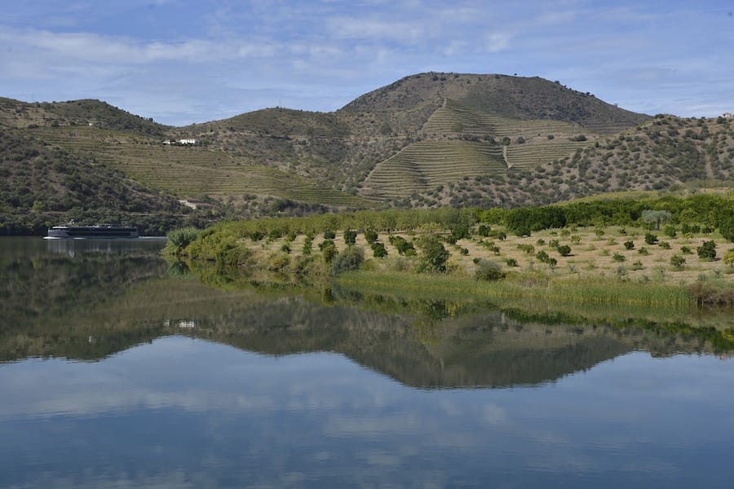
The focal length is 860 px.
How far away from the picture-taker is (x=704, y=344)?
2905 cm

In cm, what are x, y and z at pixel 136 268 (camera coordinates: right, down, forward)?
(-1699, 177, 6372)

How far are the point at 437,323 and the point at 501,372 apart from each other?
938 centimetres

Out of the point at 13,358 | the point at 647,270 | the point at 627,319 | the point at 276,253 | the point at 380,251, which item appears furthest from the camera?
the point at 276,253

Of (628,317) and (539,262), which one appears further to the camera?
(539,262)

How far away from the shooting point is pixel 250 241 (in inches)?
2972

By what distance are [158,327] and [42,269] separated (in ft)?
98.8

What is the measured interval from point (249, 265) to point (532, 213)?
865 inches

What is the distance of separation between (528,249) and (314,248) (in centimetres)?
1903

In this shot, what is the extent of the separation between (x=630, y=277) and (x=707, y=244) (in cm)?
802

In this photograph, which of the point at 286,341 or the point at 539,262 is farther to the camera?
the point at 539,262

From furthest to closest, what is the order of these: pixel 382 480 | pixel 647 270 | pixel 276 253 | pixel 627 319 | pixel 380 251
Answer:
pixel 276 253
pixel 380 251
pixel 647 270
pixel 627 319
pixel 382 480

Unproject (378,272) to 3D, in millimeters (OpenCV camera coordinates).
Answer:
(609, 1557, 47812)

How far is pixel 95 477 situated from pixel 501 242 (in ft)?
149

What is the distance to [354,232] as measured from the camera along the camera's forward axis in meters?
67.9

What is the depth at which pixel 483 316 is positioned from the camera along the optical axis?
35.4 meters

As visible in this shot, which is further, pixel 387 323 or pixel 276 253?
pixel 276 253

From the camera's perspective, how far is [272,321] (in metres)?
35.4

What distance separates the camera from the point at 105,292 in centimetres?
4688

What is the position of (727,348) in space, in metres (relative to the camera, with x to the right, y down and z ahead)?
(11.78, 3.39, 28.19)

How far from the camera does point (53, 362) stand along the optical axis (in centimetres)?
2591

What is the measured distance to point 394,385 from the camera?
76.0ft

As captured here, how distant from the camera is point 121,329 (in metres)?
33.3
